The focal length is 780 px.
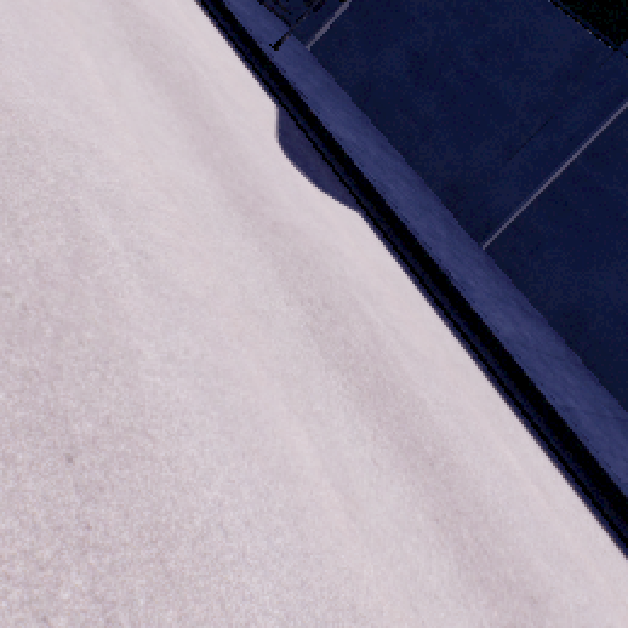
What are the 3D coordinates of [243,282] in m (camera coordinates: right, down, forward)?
(-0.59, -0.33, 7.00)

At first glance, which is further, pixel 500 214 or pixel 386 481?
pixel 500 214

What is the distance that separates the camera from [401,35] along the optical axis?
728 inches

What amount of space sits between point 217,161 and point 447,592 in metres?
5.27

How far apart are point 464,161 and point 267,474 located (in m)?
13.0

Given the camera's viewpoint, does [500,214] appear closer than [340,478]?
No

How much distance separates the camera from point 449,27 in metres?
17.7

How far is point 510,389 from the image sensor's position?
10.4 m

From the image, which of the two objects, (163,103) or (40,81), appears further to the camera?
(163,103)

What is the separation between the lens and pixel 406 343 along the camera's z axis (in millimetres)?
8969

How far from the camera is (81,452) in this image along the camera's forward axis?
416 centimetres

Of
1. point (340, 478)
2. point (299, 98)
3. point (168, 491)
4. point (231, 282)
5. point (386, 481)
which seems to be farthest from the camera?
point (299, 98)

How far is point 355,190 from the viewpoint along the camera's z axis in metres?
12.6

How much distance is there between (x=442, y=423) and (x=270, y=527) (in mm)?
3507

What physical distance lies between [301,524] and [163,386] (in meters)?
1.19

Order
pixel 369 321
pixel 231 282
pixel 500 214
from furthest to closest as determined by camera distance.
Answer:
pixel 500 214 → pixel 369 321 → pixel 231 282

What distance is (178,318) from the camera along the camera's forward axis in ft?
18.9

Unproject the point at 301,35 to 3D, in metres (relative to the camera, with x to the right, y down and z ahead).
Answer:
(-0.32, -7.63, 20.25)

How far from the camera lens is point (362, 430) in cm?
657

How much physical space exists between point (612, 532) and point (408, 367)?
325 cm

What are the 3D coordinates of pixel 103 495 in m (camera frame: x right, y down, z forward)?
(-0.99, 0.82, 4.06)

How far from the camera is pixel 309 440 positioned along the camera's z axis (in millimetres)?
5845

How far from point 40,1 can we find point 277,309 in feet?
15.3
